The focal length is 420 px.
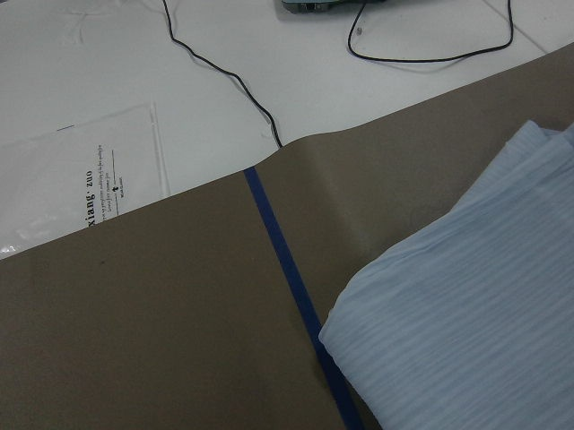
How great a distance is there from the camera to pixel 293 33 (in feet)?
2.012

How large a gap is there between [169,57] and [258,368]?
516 millimetres

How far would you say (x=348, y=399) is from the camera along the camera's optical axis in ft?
0.827

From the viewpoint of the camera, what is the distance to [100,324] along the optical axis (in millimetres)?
300

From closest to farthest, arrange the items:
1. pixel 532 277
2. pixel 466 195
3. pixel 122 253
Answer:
pixel 532 277
pixel 466 195
pixel 122 253

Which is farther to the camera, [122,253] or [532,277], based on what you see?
[122,253]

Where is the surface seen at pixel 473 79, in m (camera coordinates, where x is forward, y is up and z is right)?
(0.520, 0.173, 0.232)

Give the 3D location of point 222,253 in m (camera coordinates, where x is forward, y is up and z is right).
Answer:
(0.317, -0.027, -0.049)

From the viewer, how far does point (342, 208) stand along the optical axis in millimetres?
322

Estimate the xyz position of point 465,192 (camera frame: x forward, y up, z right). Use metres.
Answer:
(0.316, 0.019, 0.135)

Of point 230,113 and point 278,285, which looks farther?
point 230,113

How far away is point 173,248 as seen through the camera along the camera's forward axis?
325mm

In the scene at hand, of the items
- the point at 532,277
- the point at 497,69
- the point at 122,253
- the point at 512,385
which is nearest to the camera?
the point at 512,385

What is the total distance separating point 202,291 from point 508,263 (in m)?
0.214

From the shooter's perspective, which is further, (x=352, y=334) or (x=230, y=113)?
(x=230, y=113)

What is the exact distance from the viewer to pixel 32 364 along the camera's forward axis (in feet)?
0.957

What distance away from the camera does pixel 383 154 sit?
344 mm

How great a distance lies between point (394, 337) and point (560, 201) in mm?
162

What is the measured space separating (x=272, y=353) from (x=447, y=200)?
0.170m

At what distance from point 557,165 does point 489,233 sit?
79 mm

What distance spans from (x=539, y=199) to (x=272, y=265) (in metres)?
0.200

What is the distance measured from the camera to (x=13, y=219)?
49.8 centimetres

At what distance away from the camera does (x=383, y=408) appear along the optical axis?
242mm
